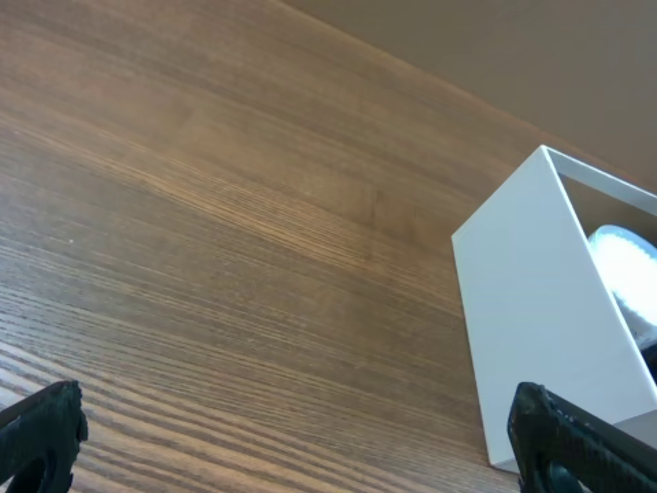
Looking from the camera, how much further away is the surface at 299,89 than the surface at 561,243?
16.4cm

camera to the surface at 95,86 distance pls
31.5cm

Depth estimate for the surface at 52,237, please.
23.0cm

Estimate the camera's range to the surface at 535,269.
27.8cm

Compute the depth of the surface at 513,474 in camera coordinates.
26.2cm

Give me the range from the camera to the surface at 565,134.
63.6cm

